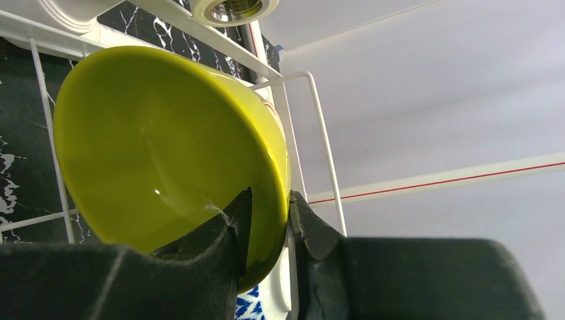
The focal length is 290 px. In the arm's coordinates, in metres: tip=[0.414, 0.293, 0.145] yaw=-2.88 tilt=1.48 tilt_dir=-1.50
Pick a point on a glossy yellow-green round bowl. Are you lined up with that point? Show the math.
Glossy yellow-green round bowl: pixel (169, 140)
Going straight down, the gripper lands at: (182, 212)
Error right in the picture ≈ -0.026 m
Error up in the picture ≈ 0.034 m
Picture right, in the arm's axes = (cos(yaw), sin(yaw)) = (cos(-2.88), sin(-2.88)) = (-0.966, -0.259)
Picture up, in the arm's axes = (-sin(yaw), cos(yaw)) = (0.259, -0.966)
Move = error right × picture right + error up × picture up = -0.026 × (-0.966, -0.259) + 0.034 × (0.259, -0.966) = (0.034, -0.026) m
New position = tip + move = (0.414, 0.293) + (0.034, -0.026) = (0.448, 0.267) m
Length of the move = √(0.034² + (-0.026)²) = 0.043 m
Lined up (within 0.02 m)? 0.043 ≥ 0.02, so no
